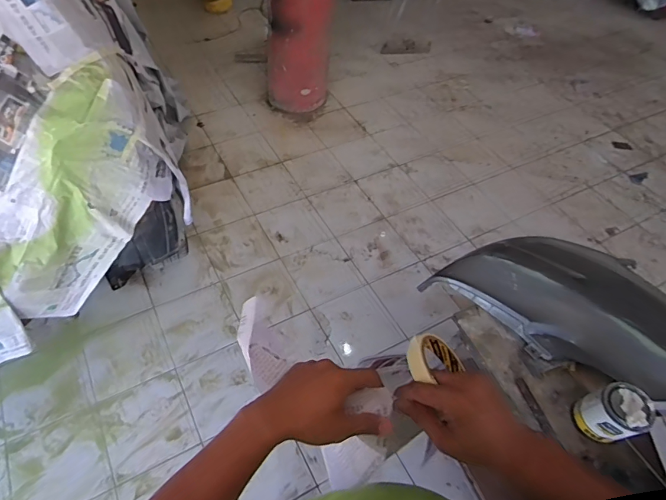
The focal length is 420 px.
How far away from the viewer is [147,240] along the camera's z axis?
1.466 metres

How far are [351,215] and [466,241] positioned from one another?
61.2cm

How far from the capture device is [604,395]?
96.8 cm

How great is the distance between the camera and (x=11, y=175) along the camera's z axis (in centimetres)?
92.1

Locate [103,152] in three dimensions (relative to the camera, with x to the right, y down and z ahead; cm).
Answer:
(-58.9, -25.0, 100.8)

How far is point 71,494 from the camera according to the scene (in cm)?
129.8

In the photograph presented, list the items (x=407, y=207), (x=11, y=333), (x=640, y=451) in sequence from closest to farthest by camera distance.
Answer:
(x=640, y=451)
(x=11, y=333)
(x=407, y=207)

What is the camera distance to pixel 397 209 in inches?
91.35

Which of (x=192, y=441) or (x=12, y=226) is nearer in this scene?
(x=12, y=226)

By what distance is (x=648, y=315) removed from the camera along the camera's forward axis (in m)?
1.230

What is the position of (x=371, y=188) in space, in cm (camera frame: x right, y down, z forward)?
(20.7, -34.8, 240.3)

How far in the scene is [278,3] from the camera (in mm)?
2258

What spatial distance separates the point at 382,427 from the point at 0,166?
103.4 cm

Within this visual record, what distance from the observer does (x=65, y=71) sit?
0.931 meters

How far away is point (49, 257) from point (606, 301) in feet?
4.970

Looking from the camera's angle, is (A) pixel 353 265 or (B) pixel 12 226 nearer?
(B) pixel 12 226

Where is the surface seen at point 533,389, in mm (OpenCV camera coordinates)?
(493, 347, 1090)

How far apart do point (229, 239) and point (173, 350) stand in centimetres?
60.8

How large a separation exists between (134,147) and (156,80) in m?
0.927

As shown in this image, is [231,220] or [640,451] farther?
[231,220]

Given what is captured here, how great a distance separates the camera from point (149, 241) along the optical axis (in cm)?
147.2

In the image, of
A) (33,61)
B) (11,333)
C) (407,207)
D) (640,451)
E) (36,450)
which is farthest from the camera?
(407,207)

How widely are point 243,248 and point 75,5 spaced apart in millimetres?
1185
